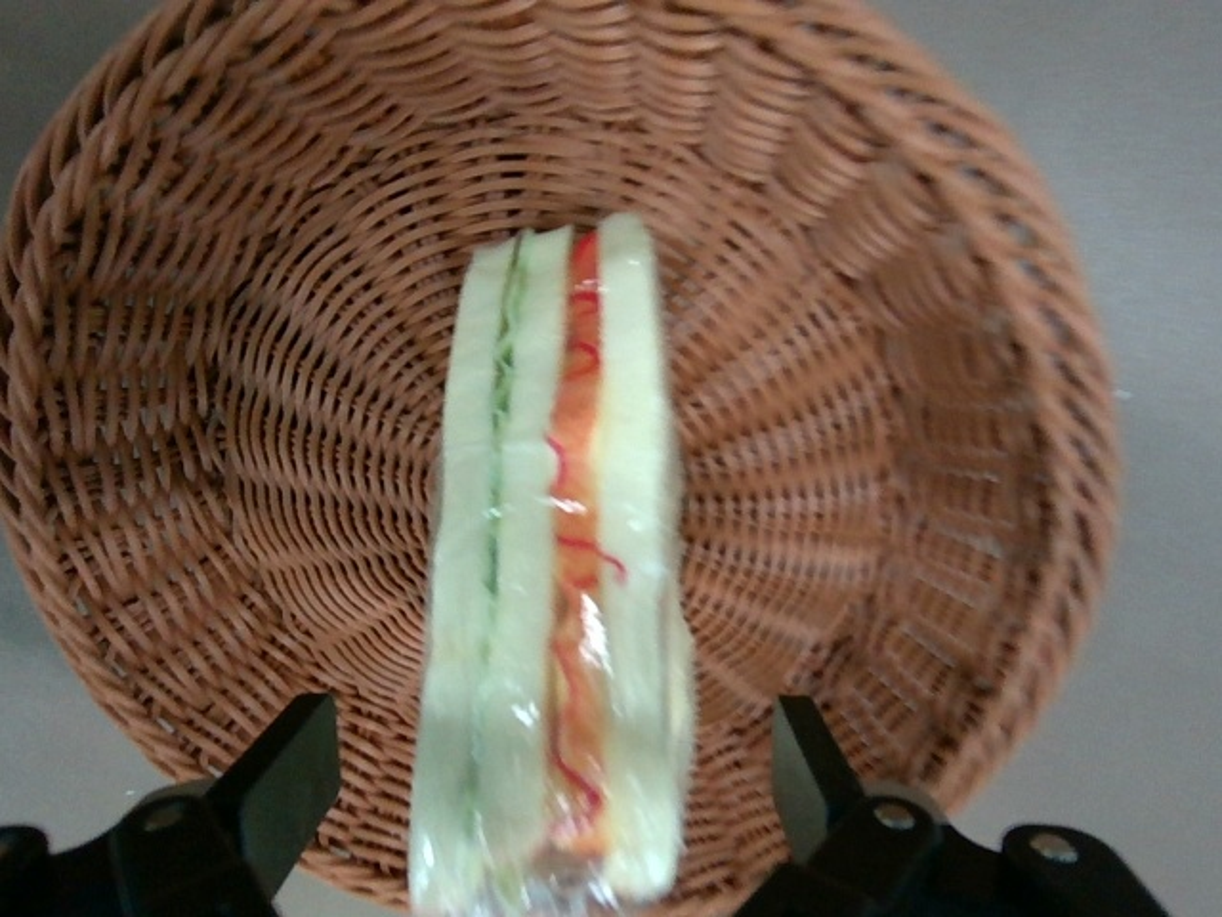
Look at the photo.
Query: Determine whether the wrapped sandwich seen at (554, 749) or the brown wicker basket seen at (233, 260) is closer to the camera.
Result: wrapped sandwich
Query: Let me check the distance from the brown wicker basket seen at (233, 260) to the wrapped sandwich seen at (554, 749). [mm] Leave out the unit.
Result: 166
